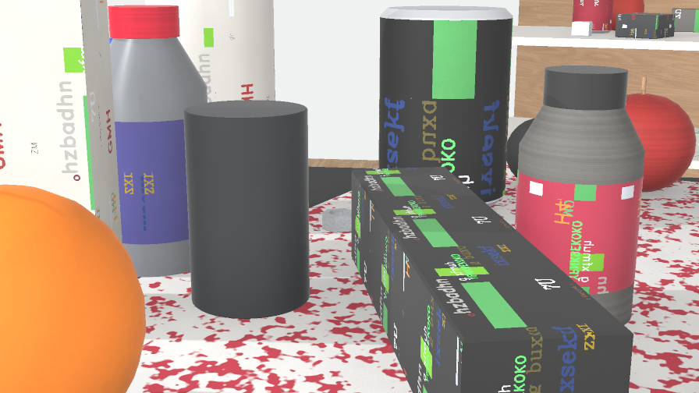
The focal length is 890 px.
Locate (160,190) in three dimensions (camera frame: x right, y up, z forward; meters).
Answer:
(-0.081, 0.002, 0.382)

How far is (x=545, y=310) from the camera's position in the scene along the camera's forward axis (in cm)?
23.6

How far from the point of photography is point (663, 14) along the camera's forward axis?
1.42 meters

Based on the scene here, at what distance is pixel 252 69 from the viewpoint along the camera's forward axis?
441 millimetres

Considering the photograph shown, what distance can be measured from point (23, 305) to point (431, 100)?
306 mm

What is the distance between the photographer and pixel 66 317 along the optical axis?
0.697ft

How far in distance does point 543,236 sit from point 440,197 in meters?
0.05

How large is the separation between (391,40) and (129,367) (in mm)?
294

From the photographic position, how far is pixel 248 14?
1.421ft

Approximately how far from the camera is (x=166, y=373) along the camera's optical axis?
297 mm

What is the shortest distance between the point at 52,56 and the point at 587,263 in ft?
0.67

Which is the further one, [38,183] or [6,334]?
[38,183]

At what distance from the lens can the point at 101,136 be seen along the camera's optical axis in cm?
33.2

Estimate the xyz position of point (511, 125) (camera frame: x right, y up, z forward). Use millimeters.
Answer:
(306, 135, 1689)

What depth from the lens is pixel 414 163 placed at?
0.49 metres

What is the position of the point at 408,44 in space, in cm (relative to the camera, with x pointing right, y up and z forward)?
(3.1, 8.1, 47.7)

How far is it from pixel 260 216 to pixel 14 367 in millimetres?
140

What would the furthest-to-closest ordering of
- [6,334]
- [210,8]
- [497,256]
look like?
[210,8] > [497,256] > [6,334]

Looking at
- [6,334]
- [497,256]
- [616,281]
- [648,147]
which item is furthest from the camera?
[648,147]

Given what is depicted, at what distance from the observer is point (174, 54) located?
382mm

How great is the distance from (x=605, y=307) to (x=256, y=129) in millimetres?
144

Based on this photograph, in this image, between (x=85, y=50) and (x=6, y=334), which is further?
(x=85, y=50)

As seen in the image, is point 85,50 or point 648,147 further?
point 648,147
